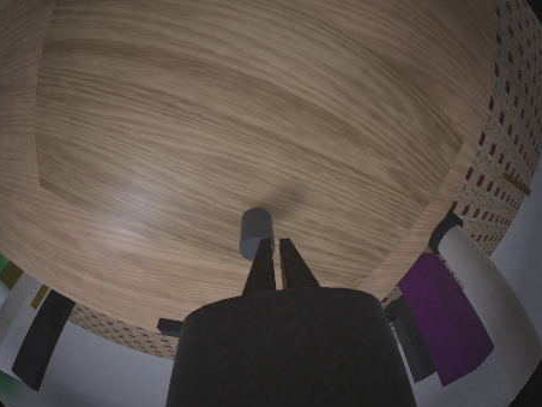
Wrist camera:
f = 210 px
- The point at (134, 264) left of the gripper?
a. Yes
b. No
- a.
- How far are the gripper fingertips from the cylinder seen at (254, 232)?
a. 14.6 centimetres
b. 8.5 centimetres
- b.
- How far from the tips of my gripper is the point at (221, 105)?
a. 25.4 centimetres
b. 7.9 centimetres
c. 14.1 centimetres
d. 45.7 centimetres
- c.
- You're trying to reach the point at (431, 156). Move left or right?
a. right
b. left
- a.
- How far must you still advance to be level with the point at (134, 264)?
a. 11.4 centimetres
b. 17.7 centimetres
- a.
